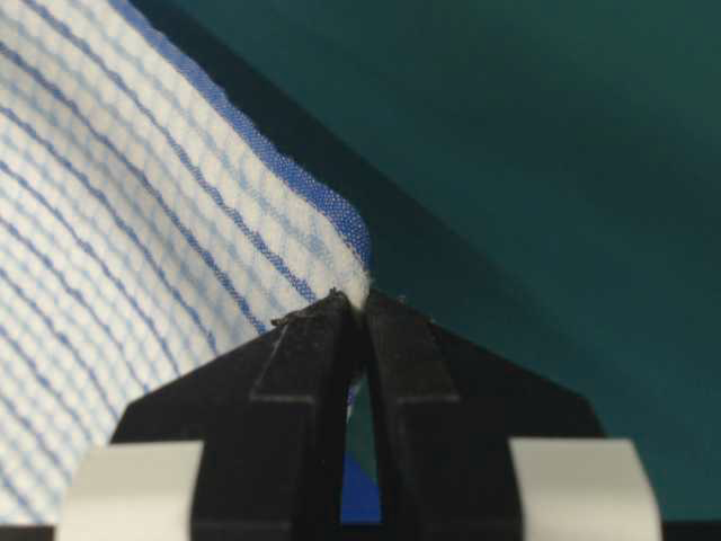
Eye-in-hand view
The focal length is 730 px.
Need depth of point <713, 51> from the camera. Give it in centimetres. About 11.0 cm from the camera.
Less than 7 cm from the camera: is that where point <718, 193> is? No
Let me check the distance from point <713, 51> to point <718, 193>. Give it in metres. About 0.026 m, straight-line.
